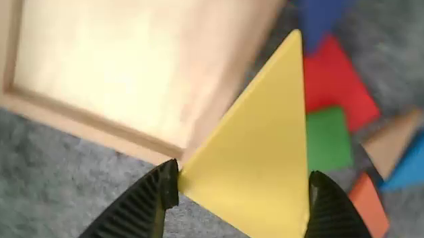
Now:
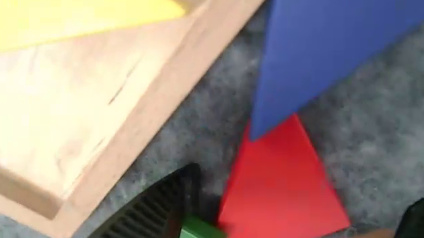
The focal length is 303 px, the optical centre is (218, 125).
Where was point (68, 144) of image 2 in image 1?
[184, 105]
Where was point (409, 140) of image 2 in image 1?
[405, 37]
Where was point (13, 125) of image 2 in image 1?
[149, 101]
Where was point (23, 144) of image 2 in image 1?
[156, 112]
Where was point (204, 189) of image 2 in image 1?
hidden
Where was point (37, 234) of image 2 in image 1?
hidden
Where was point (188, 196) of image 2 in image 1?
hidden
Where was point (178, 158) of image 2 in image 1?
hidden
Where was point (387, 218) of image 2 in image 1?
[410, 101]
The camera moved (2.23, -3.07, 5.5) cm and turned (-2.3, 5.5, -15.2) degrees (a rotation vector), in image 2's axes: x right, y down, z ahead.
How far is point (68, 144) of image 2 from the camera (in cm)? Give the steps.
In image 1: (184, 105)
Lens distortion: small
Corrected for the turn = (184, 105) rotated by (2.3, -5.5, 15.2) degrees = (163, 80)
Shift in x = 163 - 68 = 95 px
Pixels from centre = 163 - 218 = -55 px
Depth = (focal length * move right - pixels from centre * move ahead) / shift = (303 * 2.23 - (-55) * 5.5) / 95 = (675.69 - (-302.5)) / 95 = 978.19 / 95 = 10.3 cm
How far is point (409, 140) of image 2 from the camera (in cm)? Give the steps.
In image 1: (405, 37)
Lens distortion: small
Corrected for the turn = (405, 37) rotated by (2.3, -5.5, 15.2) degrees = (386, 75)
Shift in y = 75 - 140 = -65 px
Pixels from centre = 75 - 125 = -50 px
Depth = (focal length * move down - pixels from centre * move ahead) / shift = (303 * (-3.07) - (-50) * 5.5) / (-65) = (-930.21 - (-275)) / (-65) = -655.21 / (-65) = 10.1 cm
